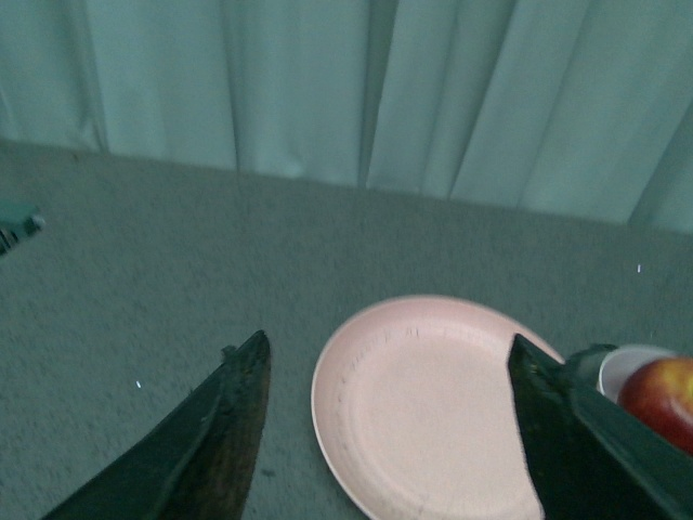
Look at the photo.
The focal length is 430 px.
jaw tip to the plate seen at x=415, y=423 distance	10.7 inches
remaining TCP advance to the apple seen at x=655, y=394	5.9 inches
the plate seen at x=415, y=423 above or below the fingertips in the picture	below
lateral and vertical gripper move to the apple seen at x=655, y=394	right by 8.8 inches, then down by 7.0 inches
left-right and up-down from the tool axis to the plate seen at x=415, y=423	right by 1.8 inches, then down by 8.5 inches
